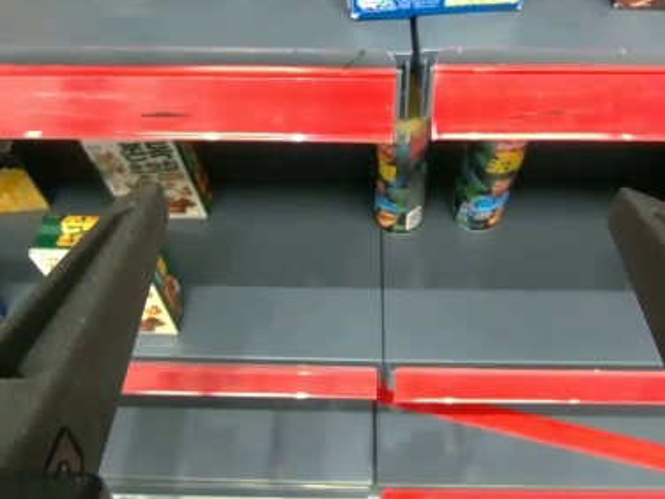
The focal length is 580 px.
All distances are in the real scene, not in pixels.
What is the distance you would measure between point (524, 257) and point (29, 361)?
64.5 cm

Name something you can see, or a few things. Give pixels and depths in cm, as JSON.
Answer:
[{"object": "shelf joint", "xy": [411, 99], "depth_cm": 32.5}]

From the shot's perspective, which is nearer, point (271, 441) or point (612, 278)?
point (612, 278)

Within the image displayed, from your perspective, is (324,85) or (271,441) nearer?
(324,85)

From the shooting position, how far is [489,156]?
60.6 centimetres

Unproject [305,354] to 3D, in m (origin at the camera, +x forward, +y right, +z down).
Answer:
(0.625, -0.026, 0.111)

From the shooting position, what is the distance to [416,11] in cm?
31.5

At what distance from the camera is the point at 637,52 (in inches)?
11.72

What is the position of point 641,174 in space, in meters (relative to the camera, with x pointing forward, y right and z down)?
(0.725, 0.397, -0.096)

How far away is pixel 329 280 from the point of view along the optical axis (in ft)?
2.20

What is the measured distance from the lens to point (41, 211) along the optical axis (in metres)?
0.75

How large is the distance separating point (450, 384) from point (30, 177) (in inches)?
21.58

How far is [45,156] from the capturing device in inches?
29.43

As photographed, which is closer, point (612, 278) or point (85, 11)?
point (85, 11)

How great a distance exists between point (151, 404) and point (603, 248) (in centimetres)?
73.4

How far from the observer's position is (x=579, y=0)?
0.32m

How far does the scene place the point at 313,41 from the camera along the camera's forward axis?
0.31 metres

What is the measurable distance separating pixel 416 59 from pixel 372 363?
0.38 m
